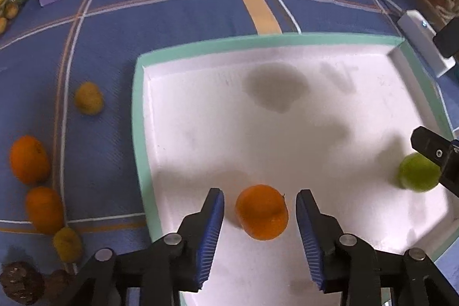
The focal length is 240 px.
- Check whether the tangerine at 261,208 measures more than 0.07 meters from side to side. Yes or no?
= No.
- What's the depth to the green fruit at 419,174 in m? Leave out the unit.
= 0.166
